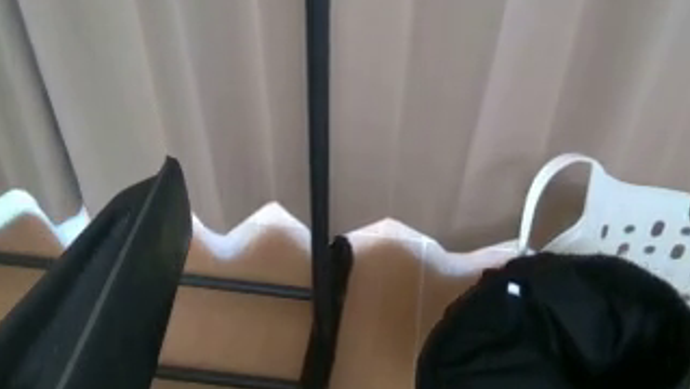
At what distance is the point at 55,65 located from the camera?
0.96 metres

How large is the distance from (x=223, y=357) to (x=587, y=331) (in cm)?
55.1

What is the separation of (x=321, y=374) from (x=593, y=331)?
1.396ft

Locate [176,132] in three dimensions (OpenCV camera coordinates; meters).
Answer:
(-0.247, -0.090, 1.064)

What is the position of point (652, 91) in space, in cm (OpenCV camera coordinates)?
(39.9, -13.3, 89.2)

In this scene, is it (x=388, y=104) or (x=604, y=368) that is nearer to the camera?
(x=604, y=368)

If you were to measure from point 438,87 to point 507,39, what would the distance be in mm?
132

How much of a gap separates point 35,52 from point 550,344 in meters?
0.74

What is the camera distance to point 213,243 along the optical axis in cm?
117.8

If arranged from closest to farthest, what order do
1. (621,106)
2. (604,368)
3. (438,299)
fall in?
(604,368), (621,106), (438,299)

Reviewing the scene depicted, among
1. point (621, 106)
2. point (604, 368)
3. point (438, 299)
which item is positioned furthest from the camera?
point (438, 299)

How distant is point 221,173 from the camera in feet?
3.52

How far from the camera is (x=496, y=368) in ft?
1.94

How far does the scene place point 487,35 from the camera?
878 mm

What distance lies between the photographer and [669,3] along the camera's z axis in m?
0.80

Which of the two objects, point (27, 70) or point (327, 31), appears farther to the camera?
point (27, 70)

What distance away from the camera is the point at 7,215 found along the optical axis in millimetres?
1208

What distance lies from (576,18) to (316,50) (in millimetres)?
388

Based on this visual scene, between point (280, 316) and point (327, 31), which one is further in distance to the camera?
point (280, 316)

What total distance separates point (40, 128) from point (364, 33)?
1.606 ft

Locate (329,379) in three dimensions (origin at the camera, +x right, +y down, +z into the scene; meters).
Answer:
(-0.019, 0.256, 0.963)

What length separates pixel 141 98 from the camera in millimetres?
1044

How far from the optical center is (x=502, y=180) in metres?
1.05
